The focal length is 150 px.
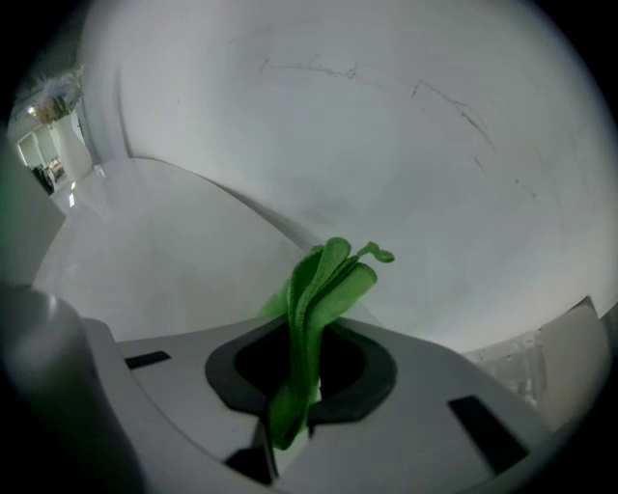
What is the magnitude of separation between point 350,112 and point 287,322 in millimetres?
164

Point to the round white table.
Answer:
(145, 260)

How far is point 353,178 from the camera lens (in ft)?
0.425

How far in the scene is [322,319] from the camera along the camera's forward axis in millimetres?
88

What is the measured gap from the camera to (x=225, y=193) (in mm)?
188

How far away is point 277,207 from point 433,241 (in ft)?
0.641

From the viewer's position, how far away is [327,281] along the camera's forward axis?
9.7 cm

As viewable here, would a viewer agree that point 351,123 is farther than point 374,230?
No

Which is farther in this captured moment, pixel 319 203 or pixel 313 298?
pixel 319 203

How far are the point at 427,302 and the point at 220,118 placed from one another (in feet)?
1.237

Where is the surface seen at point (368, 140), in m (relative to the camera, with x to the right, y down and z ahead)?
(0.052, -0.086, 0.102)

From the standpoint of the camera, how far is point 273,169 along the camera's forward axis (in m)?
0.155

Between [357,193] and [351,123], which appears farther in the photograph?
[357,193]

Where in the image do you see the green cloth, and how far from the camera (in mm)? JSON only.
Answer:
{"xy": [323, 285], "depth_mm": 96}

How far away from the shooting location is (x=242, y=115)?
0.392 ft

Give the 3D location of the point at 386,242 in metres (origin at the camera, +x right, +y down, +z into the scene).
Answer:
(0.096, -0.001, 0.161)

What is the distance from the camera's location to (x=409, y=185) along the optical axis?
0.111m

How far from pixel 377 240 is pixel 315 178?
102 mm

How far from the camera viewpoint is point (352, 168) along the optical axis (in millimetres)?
124
